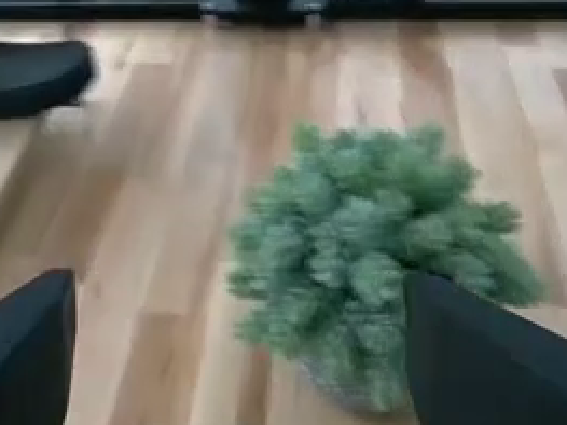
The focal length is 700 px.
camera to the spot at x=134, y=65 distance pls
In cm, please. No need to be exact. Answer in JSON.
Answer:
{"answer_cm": 69}
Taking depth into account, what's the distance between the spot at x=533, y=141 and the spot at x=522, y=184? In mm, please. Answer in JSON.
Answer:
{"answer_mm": 57}
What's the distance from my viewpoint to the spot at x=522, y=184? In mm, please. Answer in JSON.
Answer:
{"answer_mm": 551}
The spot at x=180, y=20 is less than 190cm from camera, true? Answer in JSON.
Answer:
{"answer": true}
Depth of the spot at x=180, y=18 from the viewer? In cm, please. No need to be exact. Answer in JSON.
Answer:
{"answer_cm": 76}
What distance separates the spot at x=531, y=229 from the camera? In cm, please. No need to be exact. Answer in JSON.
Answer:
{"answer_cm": 52}
